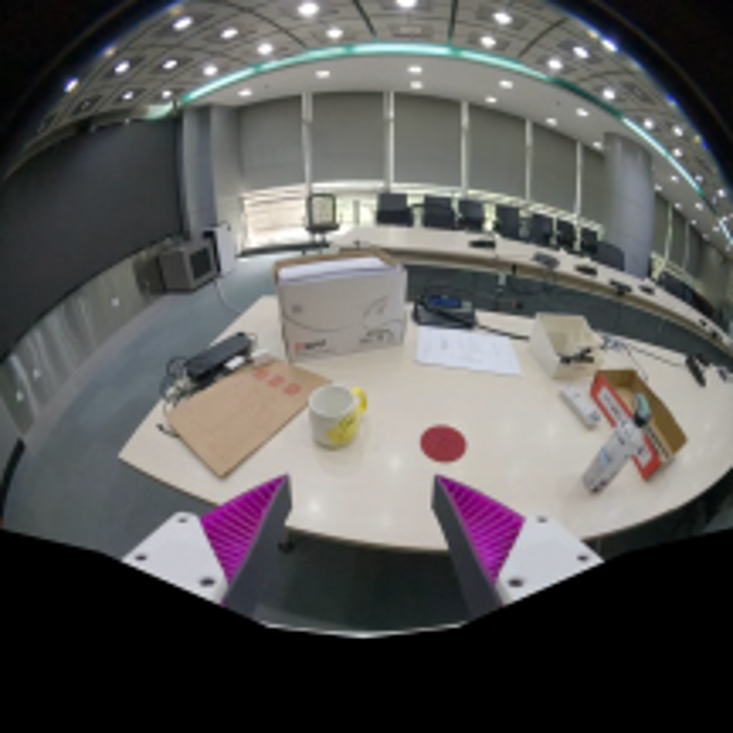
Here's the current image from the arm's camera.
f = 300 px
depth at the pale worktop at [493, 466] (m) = 0.49
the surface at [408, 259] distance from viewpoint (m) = 1.95
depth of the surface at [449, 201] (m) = 4.24
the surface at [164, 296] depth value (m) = 3.39
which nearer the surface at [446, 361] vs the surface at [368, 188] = surface at [446, 361]
